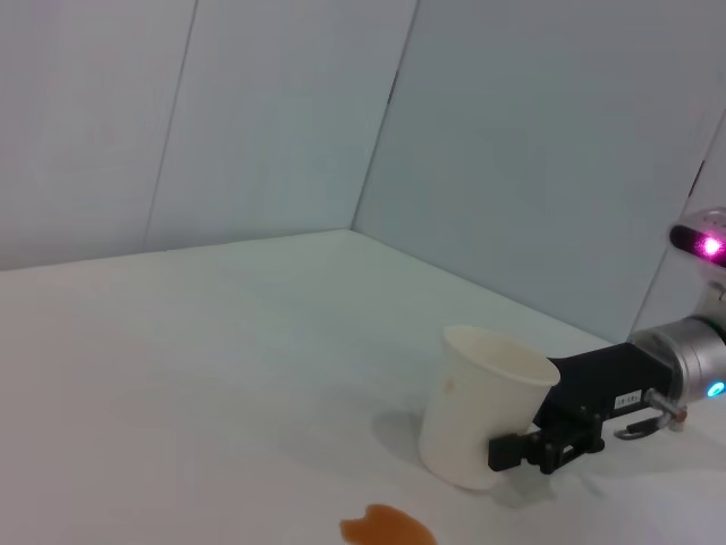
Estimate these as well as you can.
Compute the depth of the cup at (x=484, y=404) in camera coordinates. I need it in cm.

39.1 cm

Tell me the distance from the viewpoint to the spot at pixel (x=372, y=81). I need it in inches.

34.7 in

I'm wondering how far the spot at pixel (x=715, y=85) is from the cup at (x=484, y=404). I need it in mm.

573 mm

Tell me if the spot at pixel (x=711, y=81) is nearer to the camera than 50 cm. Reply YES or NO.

NO

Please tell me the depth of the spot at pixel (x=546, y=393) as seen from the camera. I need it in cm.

40.1 cm

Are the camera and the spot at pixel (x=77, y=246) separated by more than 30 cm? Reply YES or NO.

YES

